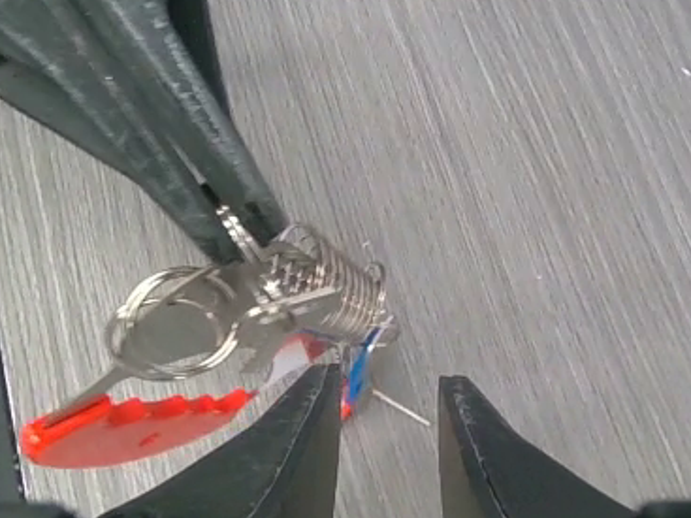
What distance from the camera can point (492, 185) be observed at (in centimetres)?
36.6

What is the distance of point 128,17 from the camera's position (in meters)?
0.12

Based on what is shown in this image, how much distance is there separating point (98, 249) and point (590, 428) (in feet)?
0.80

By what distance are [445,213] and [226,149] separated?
0.793 ft

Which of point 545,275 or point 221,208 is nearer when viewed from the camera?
point 221,208

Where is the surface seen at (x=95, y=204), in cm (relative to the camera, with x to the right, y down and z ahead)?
(-11.9, -2.6, 36.4)

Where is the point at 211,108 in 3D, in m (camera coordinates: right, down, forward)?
(-0.022, -0.025, 0.129)

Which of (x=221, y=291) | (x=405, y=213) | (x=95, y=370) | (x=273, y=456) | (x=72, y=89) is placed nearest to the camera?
(x=273, y=456)

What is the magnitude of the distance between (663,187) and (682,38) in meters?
0.09

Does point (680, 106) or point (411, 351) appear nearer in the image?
point (411, 351)

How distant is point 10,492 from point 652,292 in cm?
30.6

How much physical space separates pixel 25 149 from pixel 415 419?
0.752 feet

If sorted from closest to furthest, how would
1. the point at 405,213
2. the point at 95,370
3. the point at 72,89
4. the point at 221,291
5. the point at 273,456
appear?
1. the point at 273,456
2. the point at 72,89
3. the point at 221,291
4. the point at 95,370
5. the point at 405,213

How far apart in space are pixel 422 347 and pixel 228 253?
21.6 centimetres

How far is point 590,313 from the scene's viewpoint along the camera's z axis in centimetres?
34.5

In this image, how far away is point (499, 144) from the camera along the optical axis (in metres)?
0.37

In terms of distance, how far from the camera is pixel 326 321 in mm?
158

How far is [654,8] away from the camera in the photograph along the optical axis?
1.310 feet

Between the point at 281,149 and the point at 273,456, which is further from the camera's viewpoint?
the point at 281,149

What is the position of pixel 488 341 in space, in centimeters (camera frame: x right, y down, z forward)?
(6.7, 3.9, 34.1)

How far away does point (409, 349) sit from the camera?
340 millimetres

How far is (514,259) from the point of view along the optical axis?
354 mm

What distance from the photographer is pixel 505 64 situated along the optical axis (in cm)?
38.8
